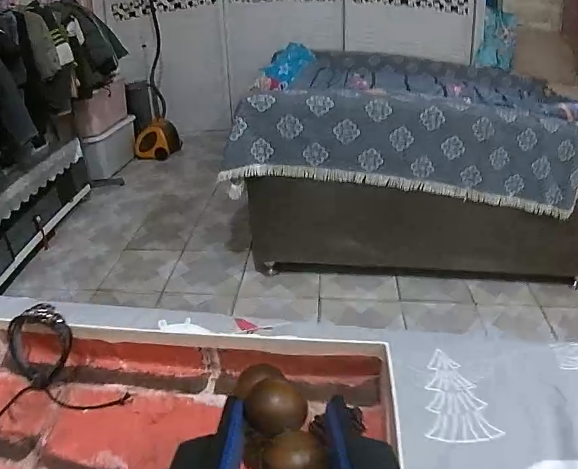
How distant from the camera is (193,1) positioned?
9.362 ft

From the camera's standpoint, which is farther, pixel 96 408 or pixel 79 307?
pixel 79 307

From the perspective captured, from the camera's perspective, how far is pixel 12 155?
62.04 inches

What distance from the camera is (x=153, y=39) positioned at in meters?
3.016

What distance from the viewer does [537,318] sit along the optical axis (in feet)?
4.553

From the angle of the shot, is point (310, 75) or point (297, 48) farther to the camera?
point (297, 48)

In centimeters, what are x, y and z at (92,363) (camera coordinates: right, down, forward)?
(-15.4, 9.6, 28.2)

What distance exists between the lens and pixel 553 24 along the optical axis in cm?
261.4

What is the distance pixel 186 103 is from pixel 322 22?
4.232 ft

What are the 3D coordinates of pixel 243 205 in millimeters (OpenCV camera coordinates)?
(-244, -158, 2195)

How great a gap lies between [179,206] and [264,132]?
3.534ft

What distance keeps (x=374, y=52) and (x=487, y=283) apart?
2165 mm

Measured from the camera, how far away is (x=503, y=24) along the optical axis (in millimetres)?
2683

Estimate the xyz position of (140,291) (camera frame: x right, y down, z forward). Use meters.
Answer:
(-0.604, 0.218, 1.576)

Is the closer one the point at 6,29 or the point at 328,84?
the point at 6,29

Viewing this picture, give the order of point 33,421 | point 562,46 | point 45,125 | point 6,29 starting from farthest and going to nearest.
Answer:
point 562,46
point 45,125
point 6,29
point 33,421

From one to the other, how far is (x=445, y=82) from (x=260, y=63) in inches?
56.40

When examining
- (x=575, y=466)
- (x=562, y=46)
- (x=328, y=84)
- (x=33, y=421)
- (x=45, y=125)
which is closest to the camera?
(x=575, y=466)

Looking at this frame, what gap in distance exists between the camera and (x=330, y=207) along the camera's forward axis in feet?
4.759

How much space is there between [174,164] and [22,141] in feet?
4.622

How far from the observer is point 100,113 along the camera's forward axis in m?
2.484

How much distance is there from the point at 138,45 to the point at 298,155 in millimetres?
2516

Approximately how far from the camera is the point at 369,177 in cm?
135.7
